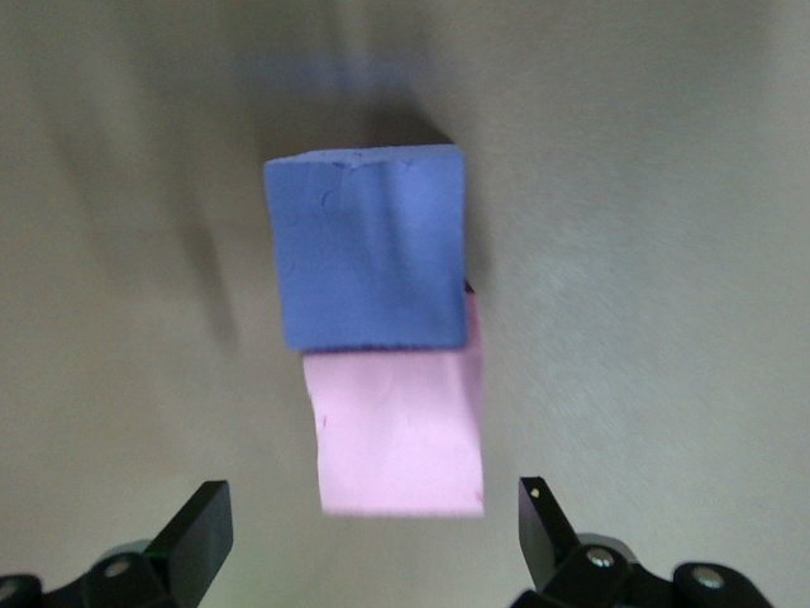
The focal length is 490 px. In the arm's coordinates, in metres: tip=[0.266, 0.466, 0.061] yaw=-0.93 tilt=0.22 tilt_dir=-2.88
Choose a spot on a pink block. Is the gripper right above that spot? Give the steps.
Pink block: pixel (398, 412)
Where the gripper would land: (376, 480)
Offset right in the image ≈ 0.008 m
Offset up in the image ≈ 0.026 m
Image right, in the arm's axes = (cos(yaw), sin(yaw)) = (cos(-0.93), sin(-0.93)) = (0.598, -0.802)
Image up, in the arm's axes = (-sin(yaw), cos(yaw)) = (0.802, 0.598)
Move = offset right × image right + offset up × image up = 0.008 × (0.598, -0.802) + 0.026 × (0.802, 0.598) = (0.026, 0.009) m
Goal = tip + move = (0.266, 0.466) + (0.026, 0.009) = (0.292, 0.475) m
Distance to move = √(0.026² + 0.009²) = 0.028 m
Lined up (within 0.02 m)? 0.028 ≥ 0.02, so no
